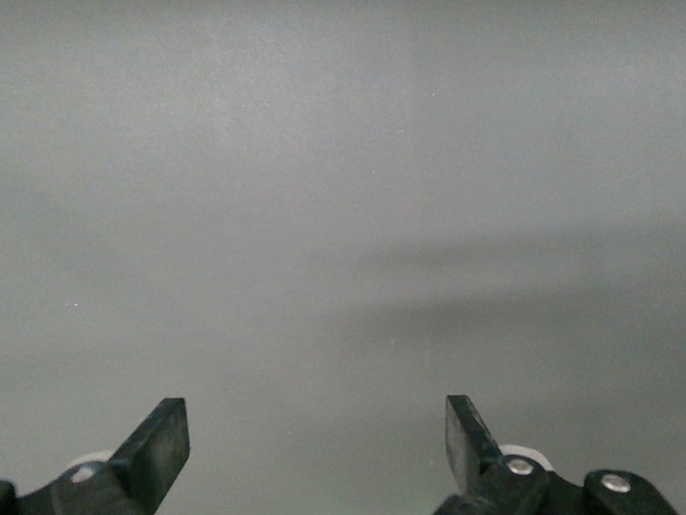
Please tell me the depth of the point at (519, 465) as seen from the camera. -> 10.5 cm
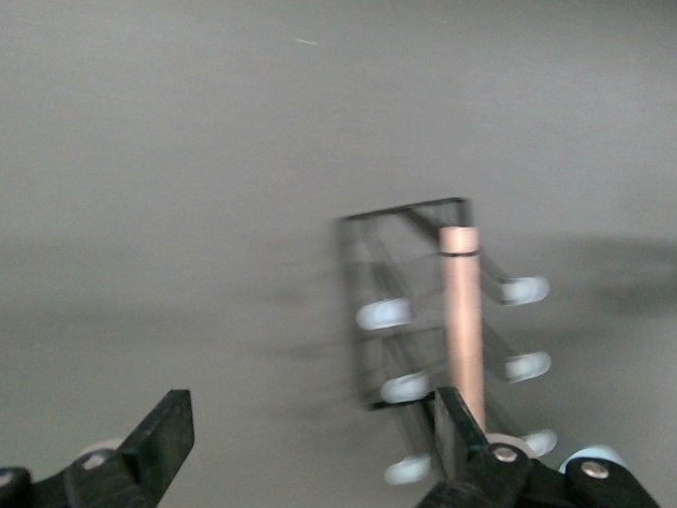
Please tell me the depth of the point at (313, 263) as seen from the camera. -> 44.5 cm
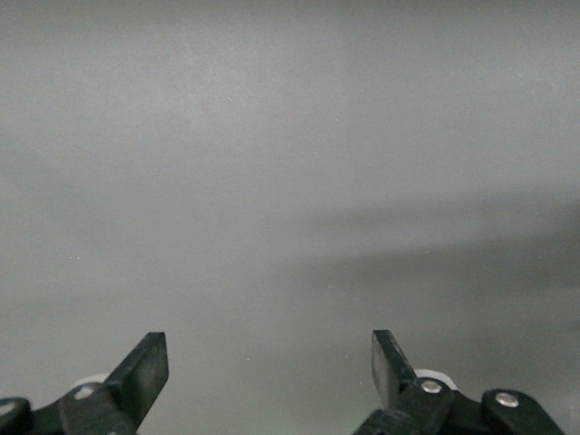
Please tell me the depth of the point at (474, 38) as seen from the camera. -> 46.2 cm
